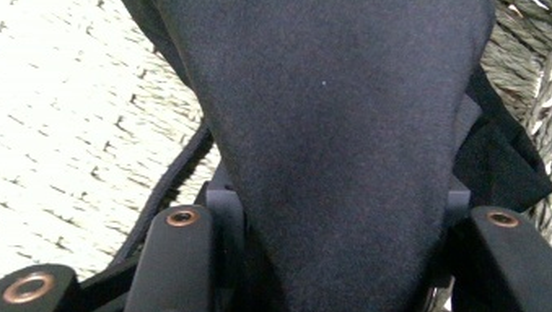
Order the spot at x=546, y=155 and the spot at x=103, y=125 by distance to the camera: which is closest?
the spot at x=546, y=155
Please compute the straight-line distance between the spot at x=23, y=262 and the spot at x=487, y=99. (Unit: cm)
approx. 19.0 centimetres
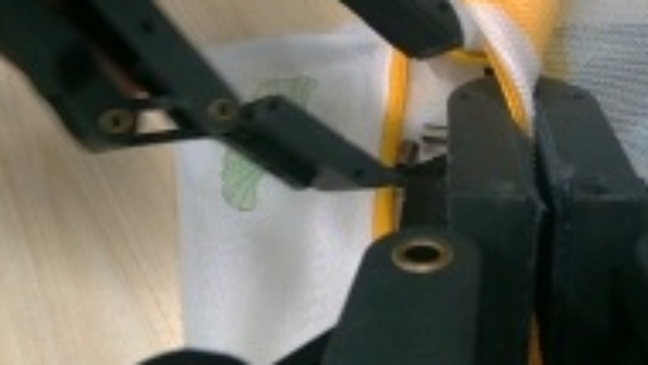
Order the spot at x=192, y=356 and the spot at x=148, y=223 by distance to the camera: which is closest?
the spot at x=192, y=356
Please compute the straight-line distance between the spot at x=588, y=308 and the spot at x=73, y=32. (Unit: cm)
approx. 11.8 centimetres
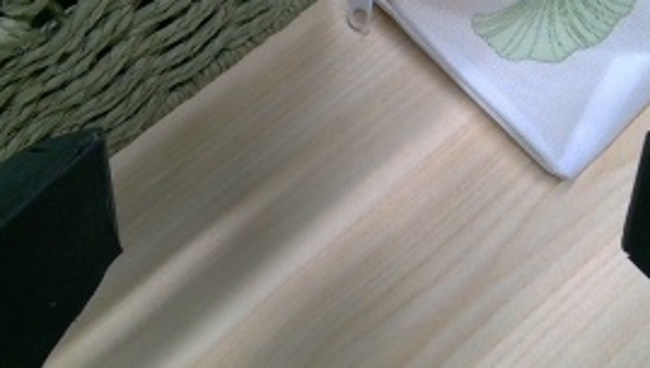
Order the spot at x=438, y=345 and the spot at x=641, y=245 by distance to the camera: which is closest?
the spot at x=641, y=245
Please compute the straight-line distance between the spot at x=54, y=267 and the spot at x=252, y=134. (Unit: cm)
approx. 9.9 centimetres
